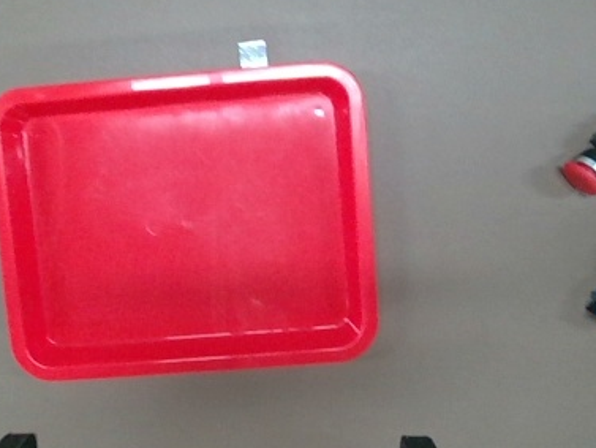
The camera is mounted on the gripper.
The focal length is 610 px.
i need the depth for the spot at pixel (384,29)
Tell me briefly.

I'd say 55.3 centimetres.

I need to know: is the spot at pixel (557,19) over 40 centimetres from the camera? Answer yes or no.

Yes

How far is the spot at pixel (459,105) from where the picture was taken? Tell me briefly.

Its depth is about 56.3 centimetres.

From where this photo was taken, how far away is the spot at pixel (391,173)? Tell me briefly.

56.8 centimetres from the camera.

